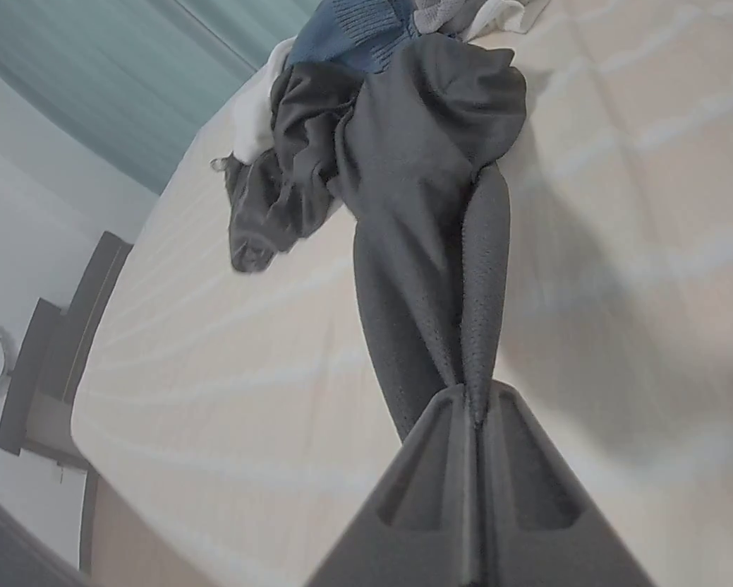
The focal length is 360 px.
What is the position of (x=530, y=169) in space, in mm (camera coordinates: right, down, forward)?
(94, -70, 189)

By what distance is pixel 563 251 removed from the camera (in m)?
0.159

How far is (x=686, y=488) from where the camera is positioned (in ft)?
0.307

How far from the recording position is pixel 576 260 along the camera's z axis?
153 mm

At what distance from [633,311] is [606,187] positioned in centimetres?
6.6

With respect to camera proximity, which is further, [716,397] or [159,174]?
[159,174]

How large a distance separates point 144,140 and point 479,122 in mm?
2780

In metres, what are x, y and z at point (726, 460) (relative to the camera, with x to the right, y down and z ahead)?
(0.115, 0.067, 0.085)

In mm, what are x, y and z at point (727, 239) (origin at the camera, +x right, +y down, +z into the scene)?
(142, -13, 100)

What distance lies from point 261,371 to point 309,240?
0.413 ft

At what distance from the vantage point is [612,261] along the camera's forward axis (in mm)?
139

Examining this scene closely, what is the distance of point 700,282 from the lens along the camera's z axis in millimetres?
107

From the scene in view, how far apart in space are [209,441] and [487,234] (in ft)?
1.139

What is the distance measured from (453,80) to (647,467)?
0.737 feet

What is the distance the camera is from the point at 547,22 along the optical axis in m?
0.220

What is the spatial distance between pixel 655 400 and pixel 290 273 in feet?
1.019

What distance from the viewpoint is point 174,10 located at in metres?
1.399

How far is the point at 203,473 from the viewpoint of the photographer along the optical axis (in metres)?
0.350

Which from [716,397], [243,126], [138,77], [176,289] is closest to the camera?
[716,397]

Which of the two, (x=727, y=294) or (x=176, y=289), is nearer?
(x=727, y=294)

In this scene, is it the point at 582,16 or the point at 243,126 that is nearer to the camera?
the point at 582,16

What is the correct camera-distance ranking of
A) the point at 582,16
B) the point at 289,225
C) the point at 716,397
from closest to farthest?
1. the point at 716,397
2. the point at 582,16
3. the point at 289,225

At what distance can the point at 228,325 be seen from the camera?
423 mm
